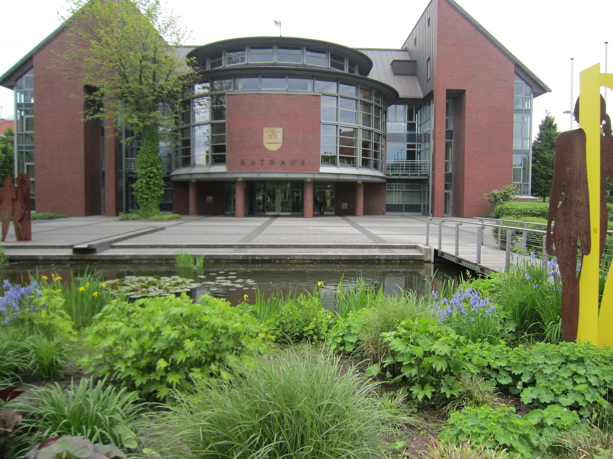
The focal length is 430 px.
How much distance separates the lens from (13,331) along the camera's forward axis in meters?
3.86

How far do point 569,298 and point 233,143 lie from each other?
25.8 m

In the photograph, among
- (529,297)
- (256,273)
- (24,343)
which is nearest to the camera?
(24,343)

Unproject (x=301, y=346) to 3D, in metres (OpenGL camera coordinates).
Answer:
(-0.04, -1.14, -4.25)

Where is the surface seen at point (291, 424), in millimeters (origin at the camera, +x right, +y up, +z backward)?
(-79, -1036, -2322)

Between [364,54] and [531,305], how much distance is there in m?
27.6

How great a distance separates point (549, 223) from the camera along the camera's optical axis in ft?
14.3

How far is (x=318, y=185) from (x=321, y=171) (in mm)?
5497

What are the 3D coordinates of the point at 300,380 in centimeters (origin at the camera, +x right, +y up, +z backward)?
(-3, -86, -248)

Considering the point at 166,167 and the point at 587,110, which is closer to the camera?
the point at 587,110

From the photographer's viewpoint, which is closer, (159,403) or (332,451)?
(332,451)

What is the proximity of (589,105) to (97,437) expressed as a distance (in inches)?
188

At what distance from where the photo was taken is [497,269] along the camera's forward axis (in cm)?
920

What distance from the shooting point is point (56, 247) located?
45.7 feet

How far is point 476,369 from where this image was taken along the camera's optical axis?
327 centimetres

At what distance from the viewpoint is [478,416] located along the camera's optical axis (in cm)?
271

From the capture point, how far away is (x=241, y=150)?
1099 inches

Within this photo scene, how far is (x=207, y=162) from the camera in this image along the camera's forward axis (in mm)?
29178

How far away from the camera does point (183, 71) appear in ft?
90.8

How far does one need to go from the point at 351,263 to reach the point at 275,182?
2134 cm

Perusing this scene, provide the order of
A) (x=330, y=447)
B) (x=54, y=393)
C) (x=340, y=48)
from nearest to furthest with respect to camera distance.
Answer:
(x=330, y=447) → (x=54, y=393) → (x=340, y=48)

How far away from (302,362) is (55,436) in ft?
4.80

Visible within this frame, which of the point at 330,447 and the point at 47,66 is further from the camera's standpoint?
the point at 47,66
